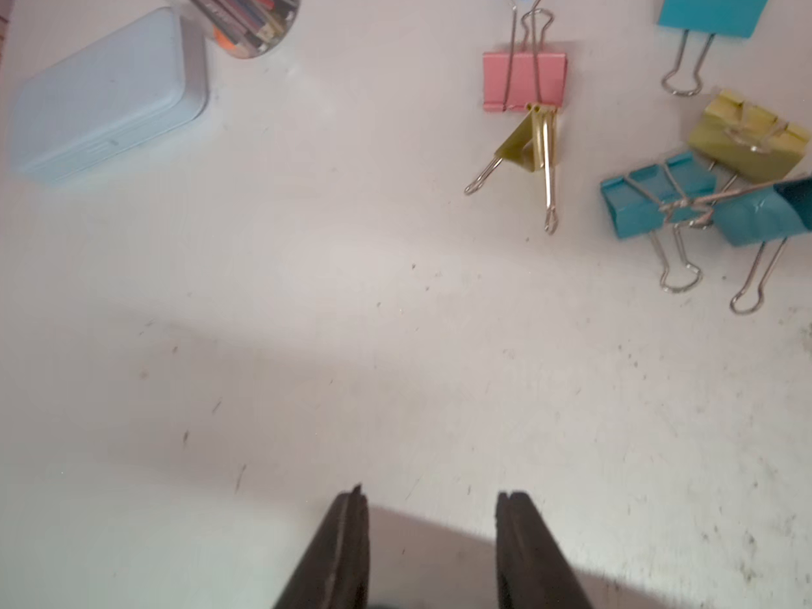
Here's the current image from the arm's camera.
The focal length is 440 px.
the blue binder clip at <714, 1> lateral displacement from the fingertips: Right by 15cm
the pink clip at <493, 71> alignment move from the gripper axis: Right by 3cm, up by 7cm
forward gap from the gripper tips along the gripper's pointing direction to the pink clip at <493, 71>: 24cm
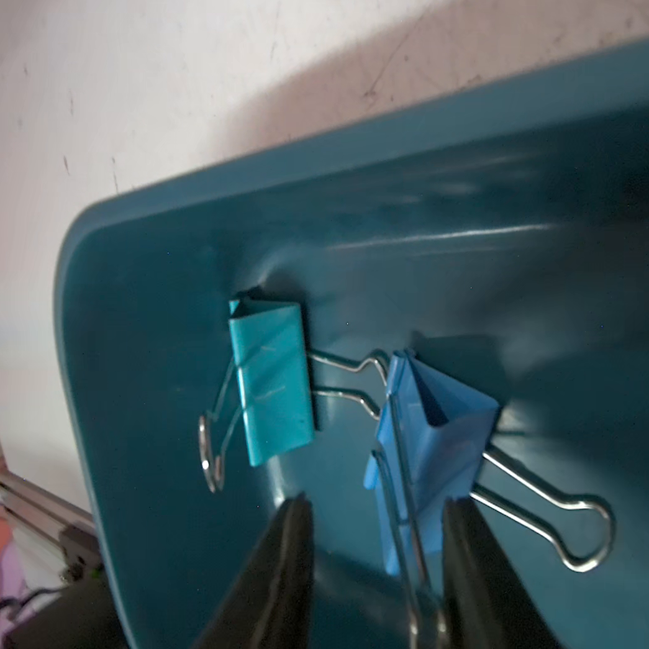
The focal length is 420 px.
the blue clip at <266, 323> lateral displacement from the fingertips: Left by 4cm
forward gap from the gripper tips along the gripper's pointing direction to the blue clip at <266, 323>: 7cm
